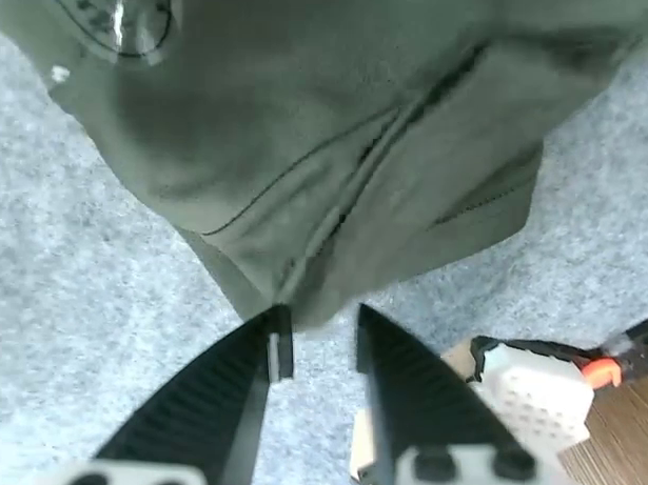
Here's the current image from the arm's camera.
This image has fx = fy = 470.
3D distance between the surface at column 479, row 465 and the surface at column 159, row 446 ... 2.1 inches
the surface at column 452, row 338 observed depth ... 8.6 inches
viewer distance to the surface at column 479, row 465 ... 3.0 inches
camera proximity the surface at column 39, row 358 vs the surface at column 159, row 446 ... the surface at column 159, row 446
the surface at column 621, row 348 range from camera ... 9.3 inches
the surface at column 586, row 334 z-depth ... 9.1 inches
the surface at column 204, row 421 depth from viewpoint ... 3.5 inches
